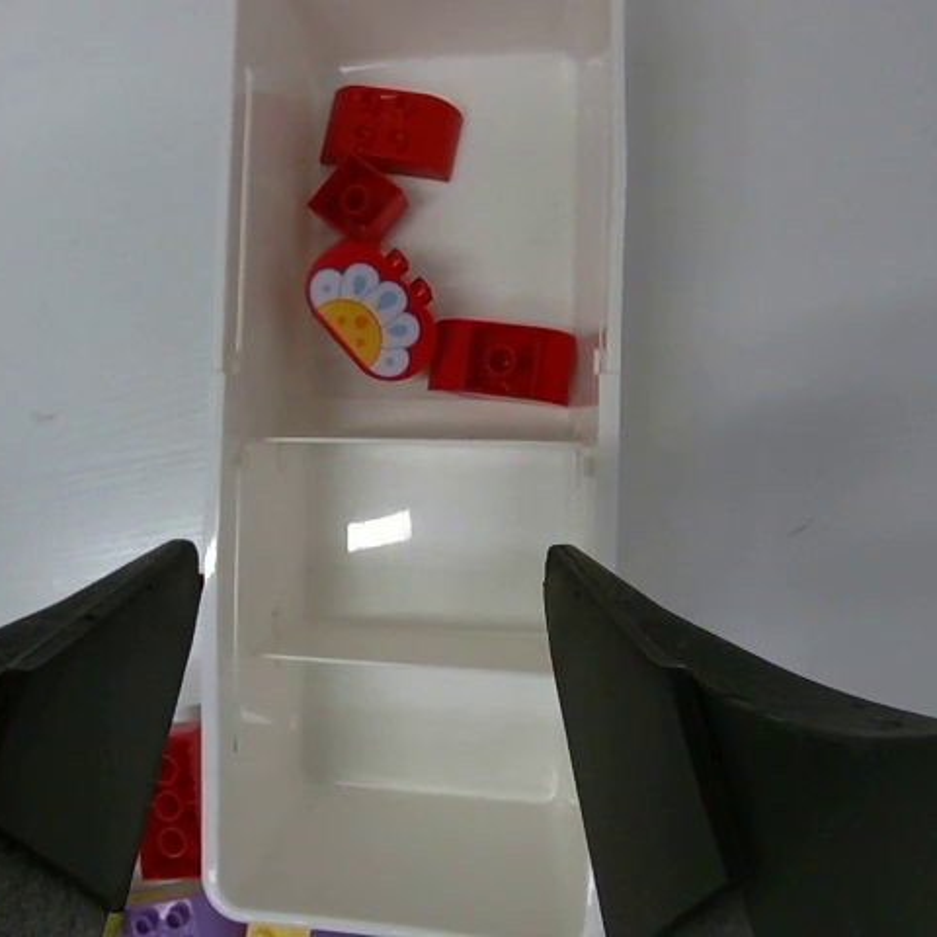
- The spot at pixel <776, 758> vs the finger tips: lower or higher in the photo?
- lower
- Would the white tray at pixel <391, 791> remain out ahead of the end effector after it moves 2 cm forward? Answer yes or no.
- yes
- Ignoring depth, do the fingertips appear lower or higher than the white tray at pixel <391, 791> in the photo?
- higher
